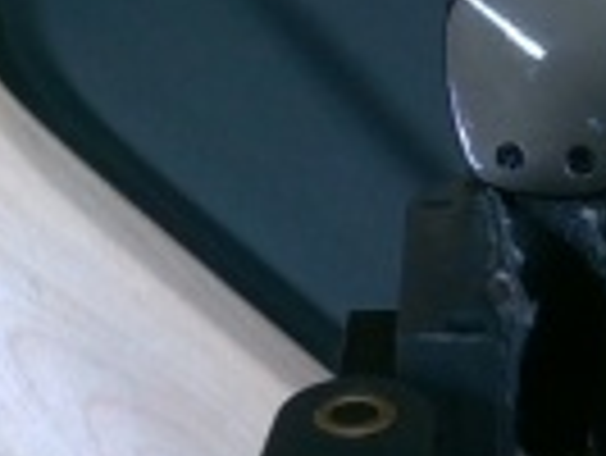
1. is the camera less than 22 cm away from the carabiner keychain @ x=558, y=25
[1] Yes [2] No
[1]
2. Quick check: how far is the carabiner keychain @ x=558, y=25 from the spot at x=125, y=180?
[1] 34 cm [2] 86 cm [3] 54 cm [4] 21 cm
[4]
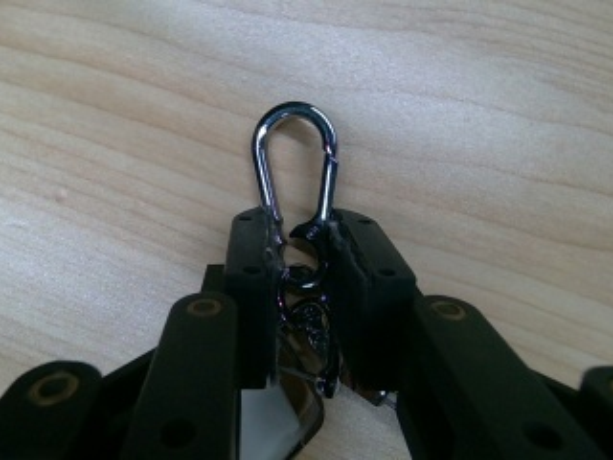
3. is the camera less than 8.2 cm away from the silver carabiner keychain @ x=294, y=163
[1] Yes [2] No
[2]
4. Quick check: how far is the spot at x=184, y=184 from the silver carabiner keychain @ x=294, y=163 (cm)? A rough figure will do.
3 cm.
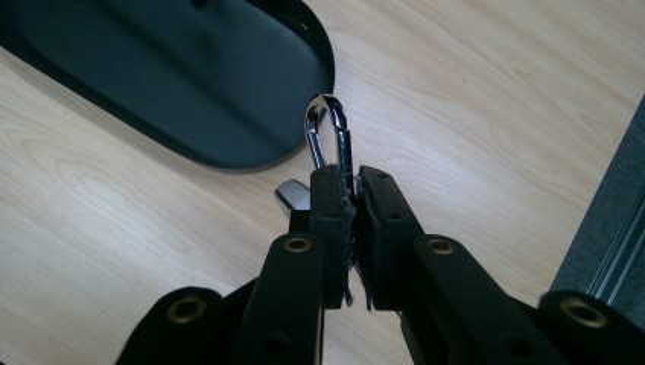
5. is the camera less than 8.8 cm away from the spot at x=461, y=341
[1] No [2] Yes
[2]
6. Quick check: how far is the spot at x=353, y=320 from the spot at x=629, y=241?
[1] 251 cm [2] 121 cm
[2]
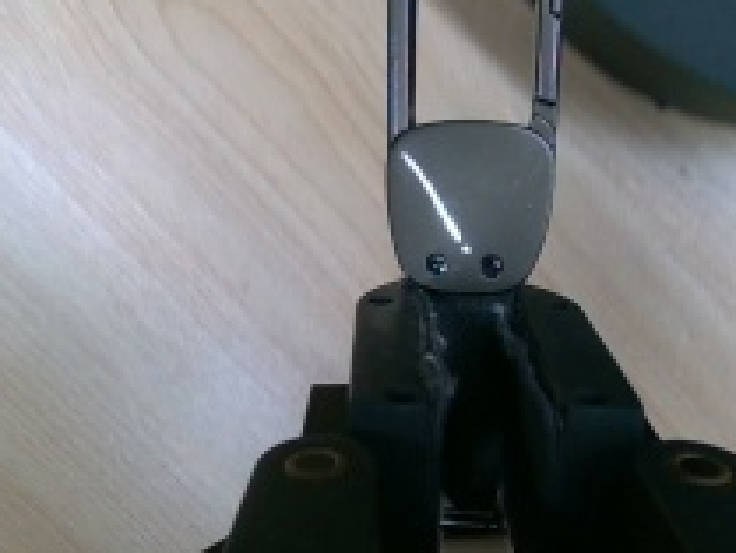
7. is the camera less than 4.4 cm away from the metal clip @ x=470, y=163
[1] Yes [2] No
[2]
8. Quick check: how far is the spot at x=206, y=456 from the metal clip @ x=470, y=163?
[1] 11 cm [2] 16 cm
[1]
